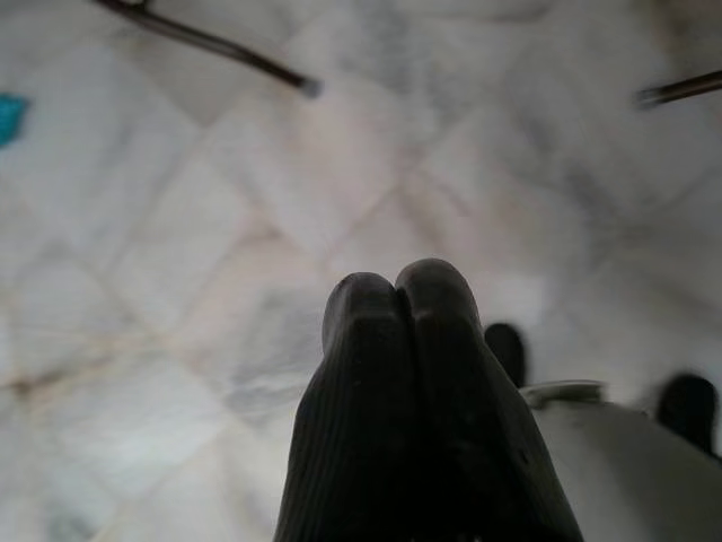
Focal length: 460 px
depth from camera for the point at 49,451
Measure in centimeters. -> It's roughly 77.0cm from the lens.
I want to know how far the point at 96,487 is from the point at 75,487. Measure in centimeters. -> Estimated: 4.4cm.
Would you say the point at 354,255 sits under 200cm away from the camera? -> yes
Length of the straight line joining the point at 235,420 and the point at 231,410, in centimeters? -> My estimate is 1.6cm.
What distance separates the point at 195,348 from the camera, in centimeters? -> It's about 70.3cm away.
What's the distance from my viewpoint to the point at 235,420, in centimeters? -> That's 68.8cm.
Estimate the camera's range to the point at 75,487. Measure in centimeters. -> The depth is 75.8cm.
